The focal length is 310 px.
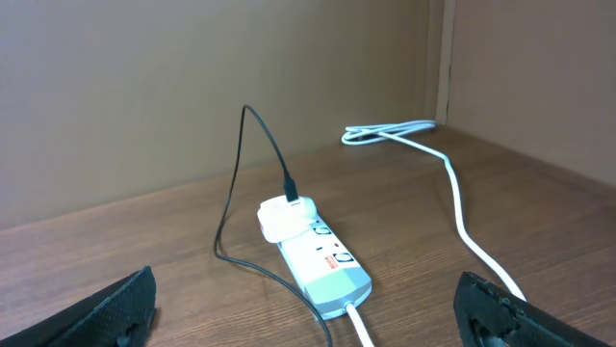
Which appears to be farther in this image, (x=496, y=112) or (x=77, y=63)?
(x=496, y=112)

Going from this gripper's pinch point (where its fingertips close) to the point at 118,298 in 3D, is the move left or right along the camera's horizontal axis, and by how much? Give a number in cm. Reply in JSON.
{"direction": "left", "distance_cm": 4.6}

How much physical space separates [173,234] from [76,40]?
327 mm

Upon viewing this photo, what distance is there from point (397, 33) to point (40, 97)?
2.073 ft

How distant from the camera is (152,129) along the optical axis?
550 millimetres

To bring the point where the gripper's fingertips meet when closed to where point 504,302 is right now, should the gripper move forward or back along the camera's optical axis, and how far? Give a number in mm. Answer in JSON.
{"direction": "back", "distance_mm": 22}

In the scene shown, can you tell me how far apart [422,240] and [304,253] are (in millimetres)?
145

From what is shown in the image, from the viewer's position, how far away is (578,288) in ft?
0.945

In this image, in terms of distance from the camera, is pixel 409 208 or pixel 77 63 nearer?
pixel 409 208

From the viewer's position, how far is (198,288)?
351 millimetres

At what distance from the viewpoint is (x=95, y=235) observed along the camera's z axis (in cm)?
47.9

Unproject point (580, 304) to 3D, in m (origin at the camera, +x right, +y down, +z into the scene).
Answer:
(0.245, 0.116, 0.274)

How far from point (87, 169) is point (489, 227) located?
0.631m

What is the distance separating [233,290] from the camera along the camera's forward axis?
1.124ft

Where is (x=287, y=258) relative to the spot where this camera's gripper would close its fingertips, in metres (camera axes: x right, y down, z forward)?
(-0.020, 0.064, 0.262)

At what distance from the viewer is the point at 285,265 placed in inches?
14.41

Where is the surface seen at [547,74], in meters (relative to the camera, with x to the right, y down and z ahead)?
(0.367, -0.148, 0.467)

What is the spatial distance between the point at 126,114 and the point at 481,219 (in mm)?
566

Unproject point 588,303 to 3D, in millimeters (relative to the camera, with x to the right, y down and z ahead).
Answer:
(251, 115, 274)

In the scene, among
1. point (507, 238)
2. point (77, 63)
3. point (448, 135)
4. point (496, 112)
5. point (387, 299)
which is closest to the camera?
point (387, 299)

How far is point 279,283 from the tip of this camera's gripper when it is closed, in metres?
0.264

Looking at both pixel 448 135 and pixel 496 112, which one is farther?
pixel 448 135

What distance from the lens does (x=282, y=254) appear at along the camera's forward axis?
0.383m

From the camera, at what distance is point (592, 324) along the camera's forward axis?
0.257m

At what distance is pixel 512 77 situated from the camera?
52.2 cm

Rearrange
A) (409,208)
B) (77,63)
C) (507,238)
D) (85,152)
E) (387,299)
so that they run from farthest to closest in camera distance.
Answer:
(85,152)
(77,63)
(409,208)
(507,238)
(387,299)

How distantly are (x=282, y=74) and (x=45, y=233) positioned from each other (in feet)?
1.574
